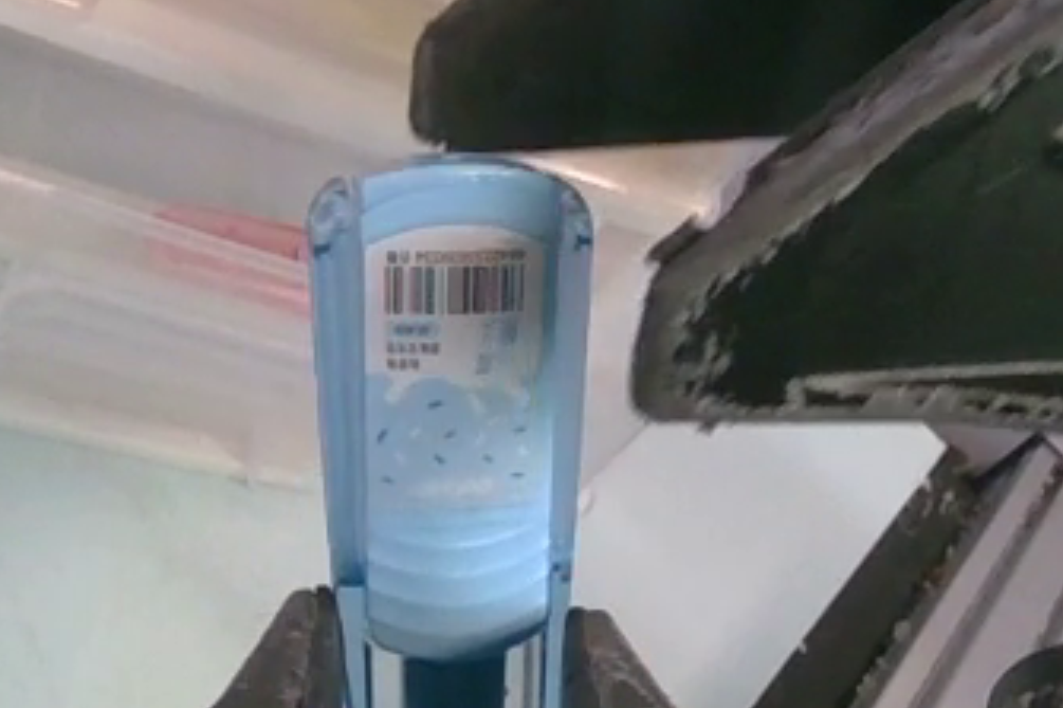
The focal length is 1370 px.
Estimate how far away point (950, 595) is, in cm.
53.5
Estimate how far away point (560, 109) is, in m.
0.151
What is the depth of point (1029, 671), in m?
0.334
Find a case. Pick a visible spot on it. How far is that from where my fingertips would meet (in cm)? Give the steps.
Where the fingertips would meet: at (471, 643), depth: about 14.9 cm
Case: at (448, 414), depth: about 13.1 cm
Ahead = object depth - fingertip depth = 13.1 - 14.9 = -1.8 cm
Right of the fingertips: about -0.2 cm
Down from the fingertips: about -2.4 cm
Total distance = sqrt(ahead^2 + right^2 + down^2) = sqrt((-1.8)^2 + (-0.2)^2 + (-2.4)^2) = 3.0 cm
